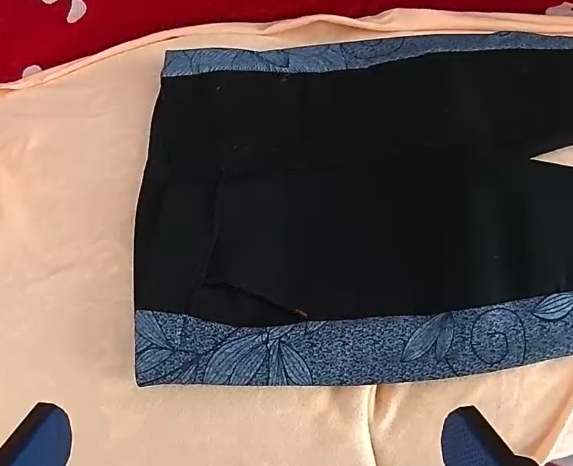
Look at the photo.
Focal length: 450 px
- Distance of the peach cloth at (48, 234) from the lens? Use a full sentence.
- From the viewpoint of this photo, the peach cloth at (48, 234) is 38.6 centimetres away.
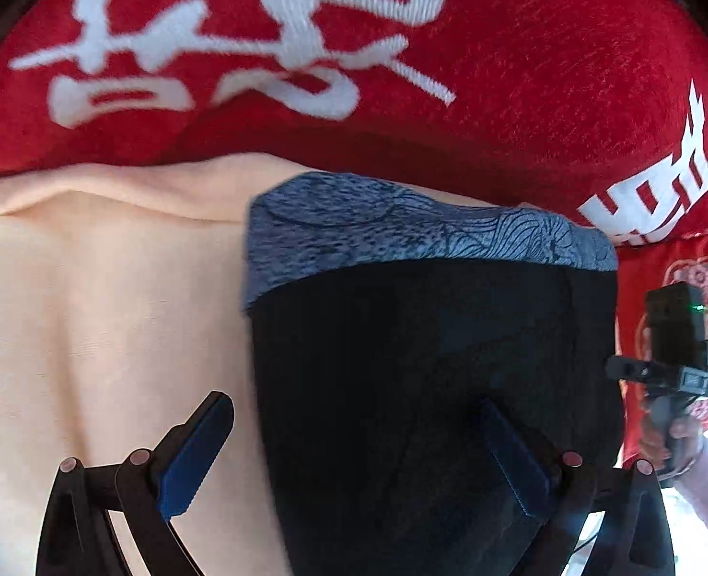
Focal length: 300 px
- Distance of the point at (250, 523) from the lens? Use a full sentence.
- From the viewpoint of this photo, the point at (250, 523) is 9.9 centimetres away.
